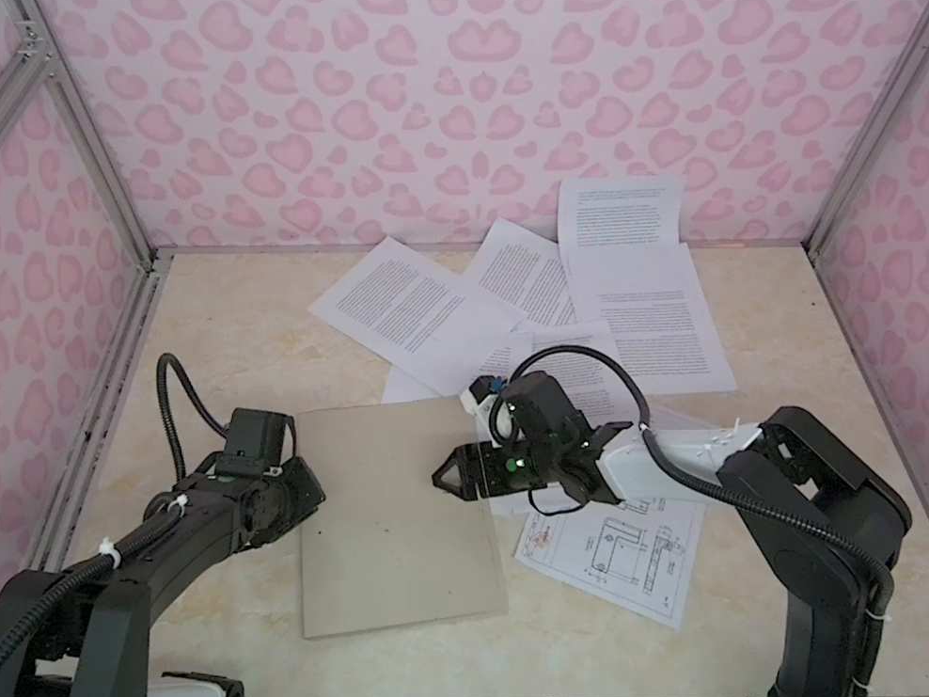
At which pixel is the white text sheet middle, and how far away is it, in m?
(510, 248), 1.234 m
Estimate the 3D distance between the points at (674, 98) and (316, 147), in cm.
55.2
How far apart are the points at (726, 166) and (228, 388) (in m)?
0.863
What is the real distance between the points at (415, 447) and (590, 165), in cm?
53.1
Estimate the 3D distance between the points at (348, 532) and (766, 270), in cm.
82.3
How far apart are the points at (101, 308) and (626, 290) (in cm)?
86.8
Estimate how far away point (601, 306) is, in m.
1.148
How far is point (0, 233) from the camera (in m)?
0.898
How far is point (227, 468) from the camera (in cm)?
72.3
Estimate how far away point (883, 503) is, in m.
0.518
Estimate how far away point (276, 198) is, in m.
1.176
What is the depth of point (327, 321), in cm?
113.7
